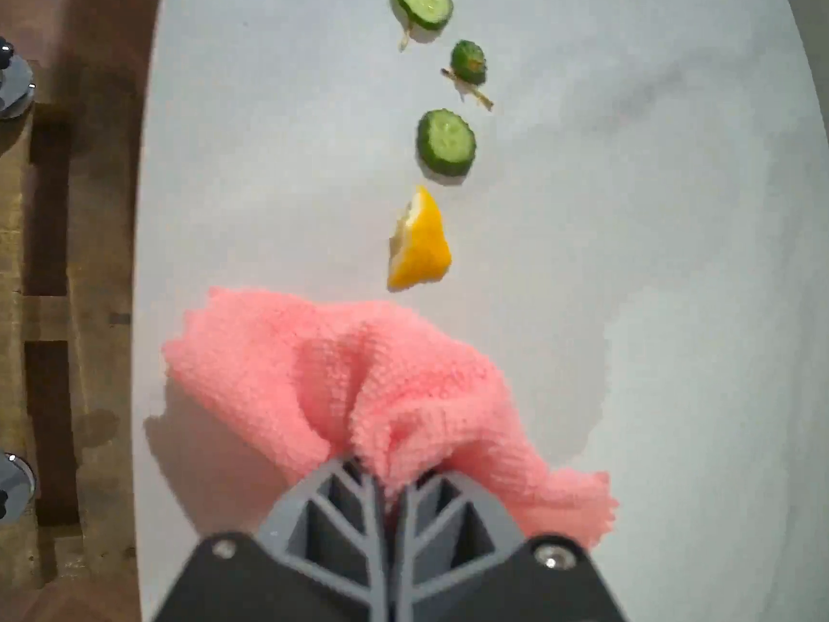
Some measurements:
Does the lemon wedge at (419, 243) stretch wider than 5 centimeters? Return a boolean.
false
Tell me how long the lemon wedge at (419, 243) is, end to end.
Maybe 3.8 centimeters.
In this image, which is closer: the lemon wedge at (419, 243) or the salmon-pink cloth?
the salmon-pink cloth
